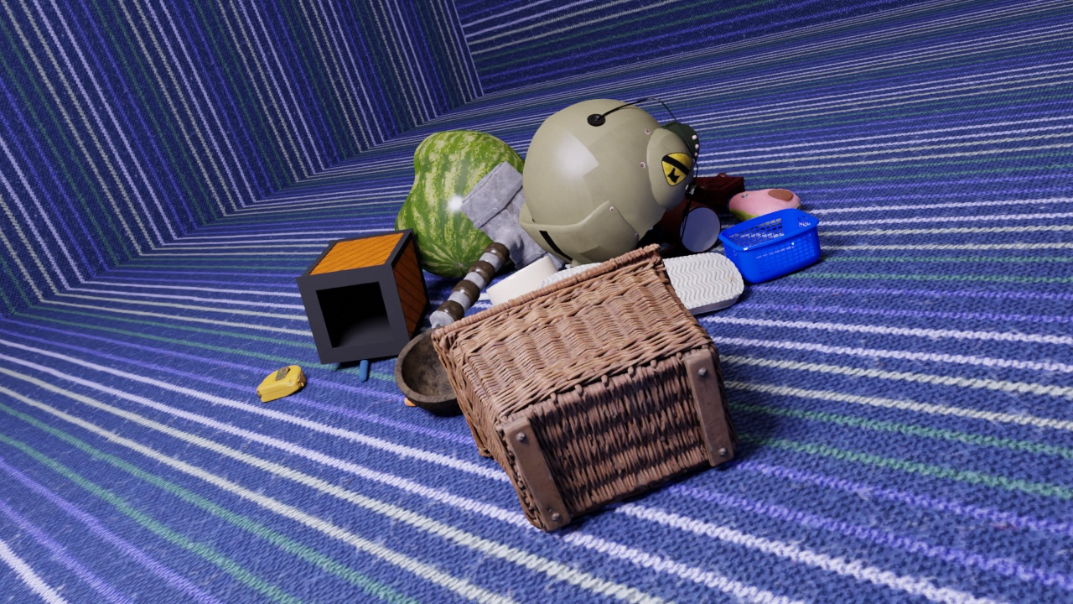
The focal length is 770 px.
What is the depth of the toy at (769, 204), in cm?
116.0
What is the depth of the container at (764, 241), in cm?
101.2
